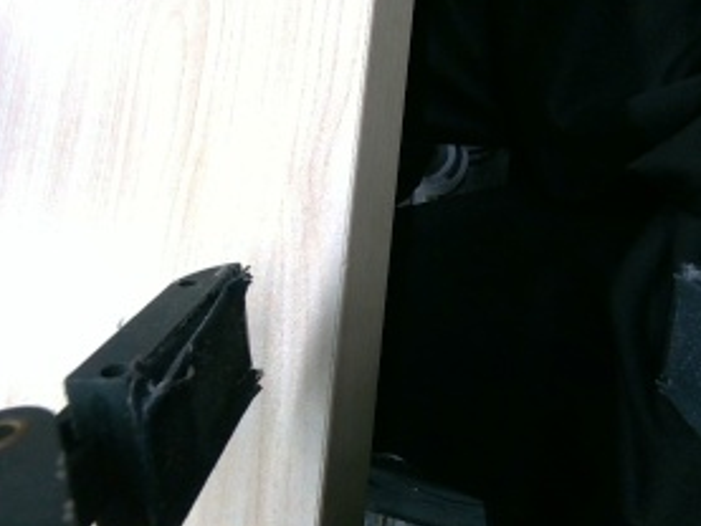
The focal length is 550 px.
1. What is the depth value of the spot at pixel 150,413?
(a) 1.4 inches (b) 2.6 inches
(b)
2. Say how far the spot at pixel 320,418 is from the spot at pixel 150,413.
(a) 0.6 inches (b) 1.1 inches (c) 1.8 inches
(c)
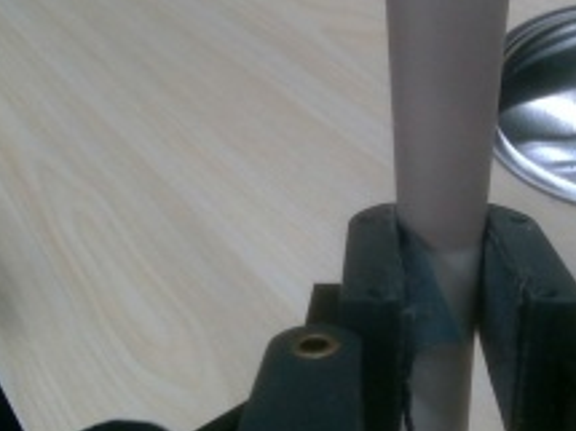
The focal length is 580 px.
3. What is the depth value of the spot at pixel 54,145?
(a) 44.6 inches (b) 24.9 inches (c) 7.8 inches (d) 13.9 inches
(d)
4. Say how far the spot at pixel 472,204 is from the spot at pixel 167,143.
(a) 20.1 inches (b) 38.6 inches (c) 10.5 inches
(c)
